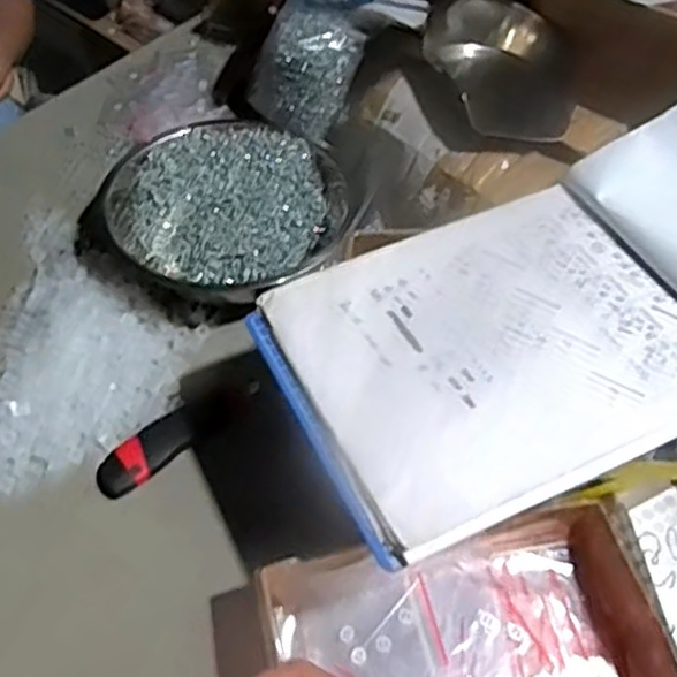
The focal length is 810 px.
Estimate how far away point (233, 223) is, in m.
0.801
